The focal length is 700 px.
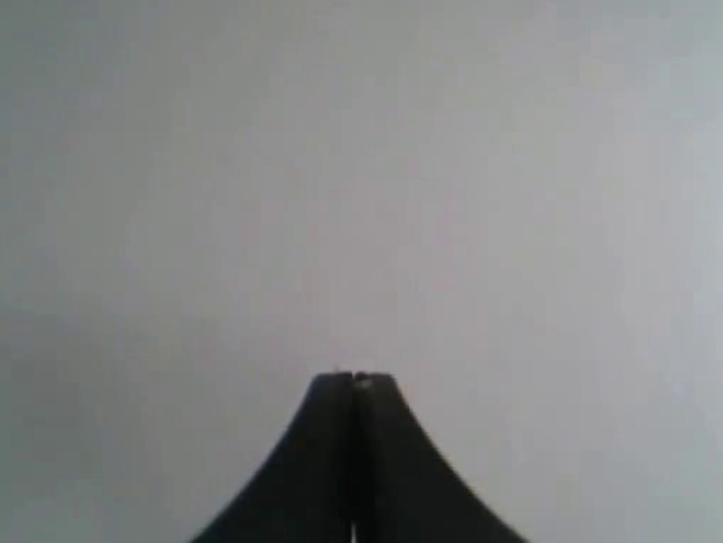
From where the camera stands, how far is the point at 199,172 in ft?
1.048

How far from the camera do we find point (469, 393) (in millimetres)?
312

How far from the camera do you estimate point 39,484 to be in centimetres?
30.6

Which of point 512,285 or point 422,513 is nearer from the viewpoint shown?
point 422,513

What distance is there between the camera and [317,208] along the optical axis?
1.045 feet

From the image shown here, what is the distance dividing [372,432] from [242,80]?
0.856 feet

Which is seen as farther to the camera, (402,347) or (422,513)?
(402,347)

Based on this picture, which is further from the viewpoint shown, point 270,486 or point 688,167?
point 688,167

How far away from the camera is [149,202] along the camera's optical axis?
318 millimetres

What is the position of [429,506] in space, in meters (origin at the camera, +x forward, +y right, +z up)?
(0.078, 0.007, -0.025)

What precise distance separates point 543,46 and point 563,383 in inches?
6.11

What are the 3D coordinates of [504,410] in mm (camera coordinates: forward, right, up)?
(311, 63, -60)

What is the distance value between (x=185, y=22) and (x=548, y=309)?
0.705ft

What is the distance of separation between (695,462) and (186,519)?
0.720 feet

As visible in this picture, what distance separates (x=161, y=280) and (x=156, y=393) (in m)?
0.049

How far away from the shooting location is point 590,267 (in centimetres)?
31.7

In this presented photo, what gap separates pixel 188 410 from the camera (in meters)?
0.310

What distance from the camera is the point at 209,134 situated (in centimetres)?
32.1

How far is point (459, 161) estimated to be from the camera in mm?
321

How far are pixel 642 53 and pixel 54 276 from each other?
28.9cm

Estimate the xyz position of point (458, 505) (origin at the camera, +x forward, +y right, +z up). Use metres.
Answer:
(0.078, 0.011, -0.025)
